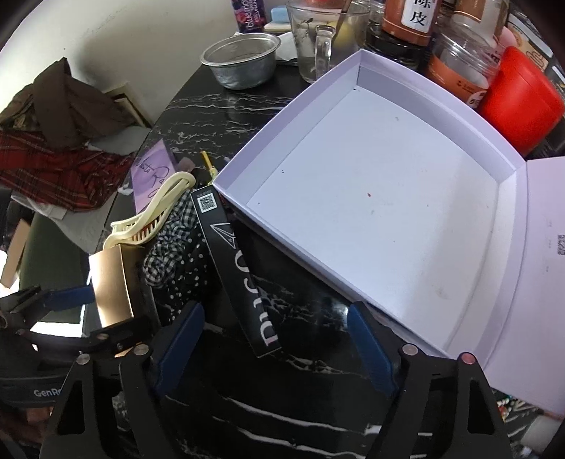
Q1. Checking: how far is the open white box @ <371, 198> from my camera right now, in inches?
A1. The open white box @ <371, 198> sits about 7.0 inches away.

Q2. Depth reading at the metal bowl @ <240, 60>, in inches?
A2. Close to 7.2 inches.

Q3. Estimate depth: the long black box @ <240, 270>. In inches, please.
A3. Looks like 5.3 inches.

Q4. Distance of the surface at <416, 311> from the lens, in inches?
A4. The camera is 5.7 inches from the surface at <416, 311>.

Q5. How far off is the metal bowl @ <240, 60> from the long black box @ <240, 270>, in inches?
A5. Roughly 8.3 inches in a straight line.

